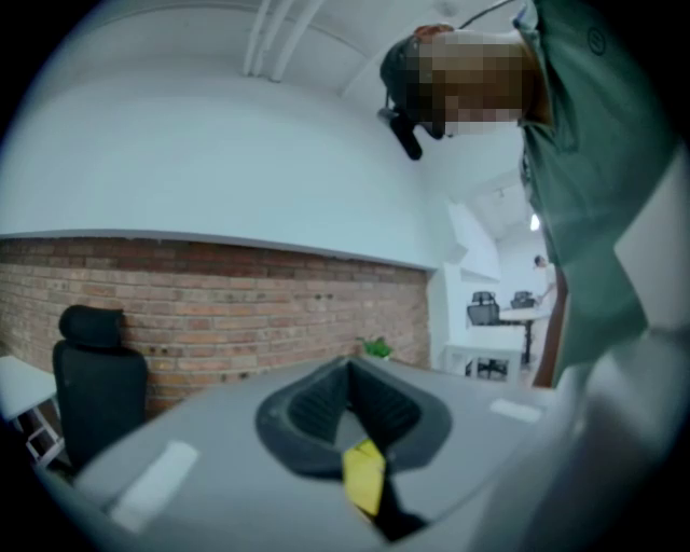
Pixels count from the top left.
How much extra depth does the surface at [418, 308] have over the surface at [384, 328]? A rough figure will do.
Around 26 cm.

How much extra depth does the surface at [431, 264] have over the surface at [397, 224]? A rough figure will do.
Around 20 cm.

How much extra depth does the surface at [452, 274] have over the surface at [313, 211]? A rough figure will do.
Around 65 cm.

How far away from the viewer does the surface at [479, 178] sit? A rough figure will do.
Around 102 cm.

What is the Euclidean distance between the surface at [384, 328] and the surface at [397, 224]? A rough figure will do.
Around 72 cm.

